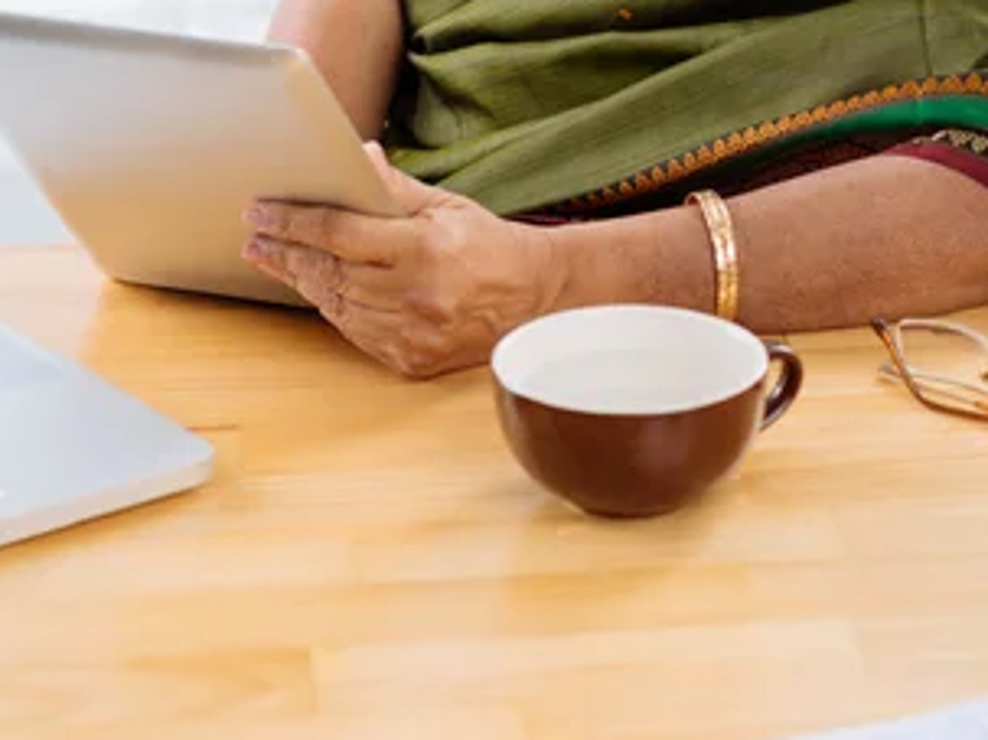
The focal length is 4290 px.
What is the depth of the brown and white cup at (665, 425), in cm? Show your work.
Endpoints: (492, 384), (801, 384)
True size: about 12.3 cm
Size in the image = 801 - 492 = 309 px
Distance = focal length * true size / size in the image = 4290 * 12.3 / 309 = 170.8 cm
